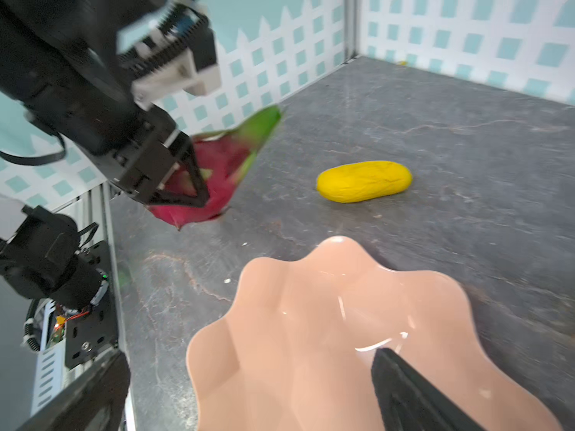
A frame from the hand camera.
[request] From the camera's view, does putting your hand on the left side of the dragon fruit located at (x=227, y=149) and pushing move the dragon fruit located at (x=227, y=149) toward the yellow fruit located at (x=360, y=181)?
A: yes B: no
[reply] A
[request] To separate the yellow fruit located at (x=360, y=181) from the gripper, is it good advice to move the yellow fruit located at (x=360, y=181) toward the camera image's left?
A: yes B: no
[reply] B
